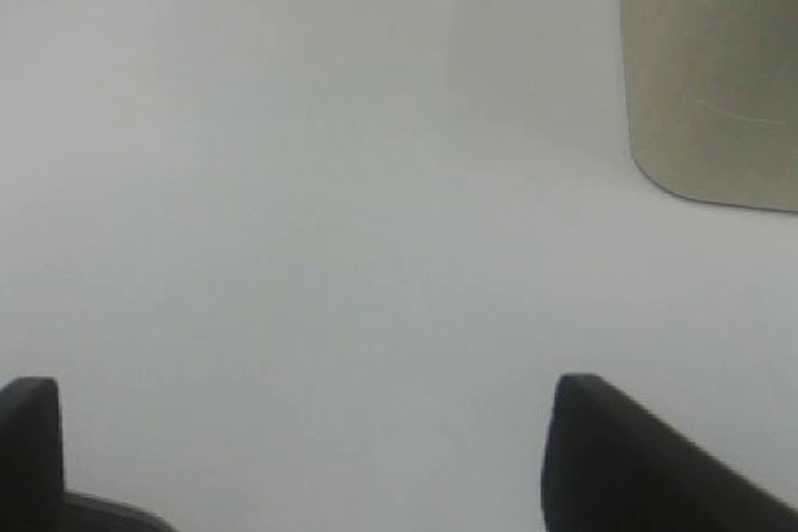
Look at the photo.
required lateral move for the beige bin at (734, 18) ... right
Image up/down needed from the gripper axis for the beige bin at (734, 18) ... up
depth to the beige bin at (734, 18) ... 0.324 m
